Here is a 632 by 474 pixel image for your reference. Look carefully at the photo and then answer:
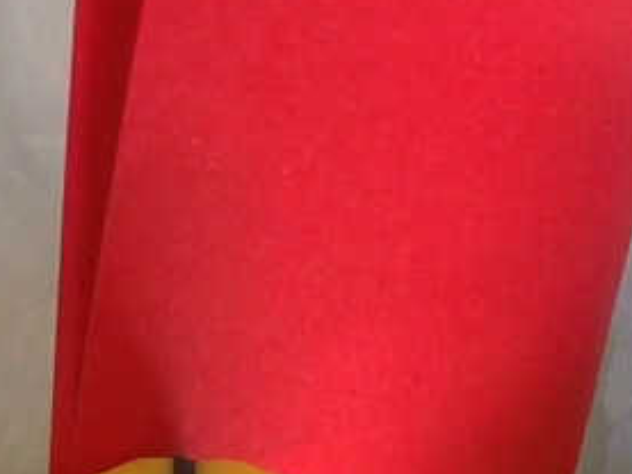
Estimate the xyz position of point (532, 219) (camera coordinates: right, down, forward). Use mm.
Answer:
(29, -3, 128)

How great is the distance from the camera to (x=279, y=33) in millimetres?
89

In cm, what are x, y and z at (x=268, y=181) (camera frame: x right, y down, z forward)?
(-0.5, -0.6, 9.3)

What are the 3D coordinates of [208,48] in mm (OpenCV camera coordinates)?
(-10, -18, 84)

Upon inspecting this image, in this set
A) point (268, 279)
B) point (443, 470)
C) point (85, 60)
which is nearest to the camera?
point (85, 60)

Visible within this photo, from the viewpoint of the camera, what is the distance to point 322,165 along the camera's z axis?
3.84 inches

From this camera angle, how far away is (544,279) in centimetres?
13.4

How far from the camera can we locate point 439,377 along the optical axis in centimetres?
12.2

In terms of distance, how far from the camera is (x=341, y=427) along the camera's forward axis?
0.111 meters

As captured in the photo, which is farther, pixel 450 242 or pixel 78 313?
pixel 450 242

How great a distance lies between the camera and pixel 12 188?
7.4 centimetres

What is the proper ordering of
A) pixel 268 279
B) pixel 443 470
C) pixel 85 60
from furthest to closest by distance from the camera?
pixel 443 470
pixel 268 279
pixel 85 60

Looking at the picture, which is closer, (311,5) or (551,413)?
(311,5)

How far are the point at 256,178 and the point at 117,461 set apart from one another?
0.104 ft

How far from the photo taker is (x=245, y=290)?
9.5 cm

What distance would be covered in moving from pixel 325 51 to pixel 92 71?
0.089ft

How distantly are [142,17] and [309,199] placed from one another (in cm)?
2.9

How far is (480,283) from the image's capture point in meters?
0.123

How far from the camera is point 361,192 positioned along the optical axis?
0.103m

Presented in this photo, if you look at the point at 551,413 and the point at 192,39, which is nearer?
the point at 192,39

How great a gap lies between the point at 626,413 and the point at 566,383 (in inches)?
1.09

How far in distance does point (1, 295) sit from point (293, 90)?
0.036 metres

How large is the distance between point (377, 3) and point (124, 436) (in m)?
0.052
